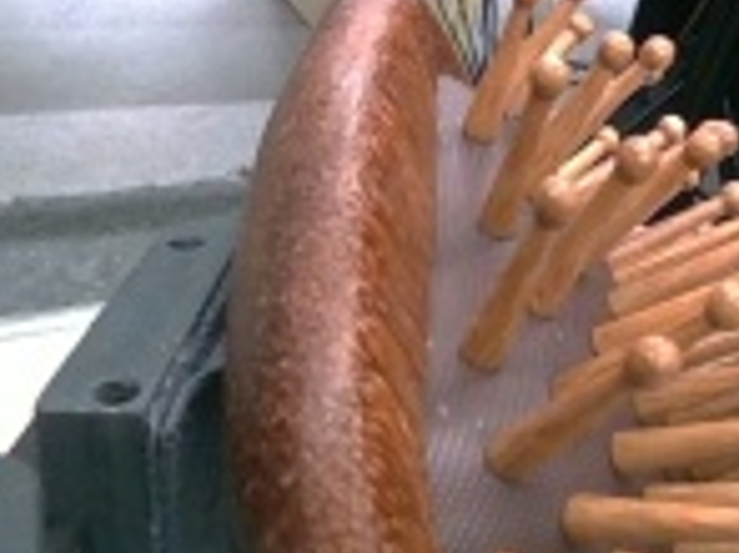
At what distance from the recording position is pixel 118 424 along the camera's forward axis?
74 millimetres

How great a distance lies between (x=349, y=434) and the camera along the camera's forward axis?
6.7 cm

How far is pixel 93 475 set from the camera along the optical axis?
0.075 metres

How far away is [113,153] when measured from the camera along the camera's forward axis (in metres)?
1.513

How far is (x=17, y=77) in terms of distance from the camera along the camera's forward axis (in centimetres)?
160.6

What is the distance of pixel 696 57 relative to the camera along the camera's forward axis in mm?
1395

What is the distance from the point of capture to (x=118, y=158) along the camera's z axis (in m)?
1.501
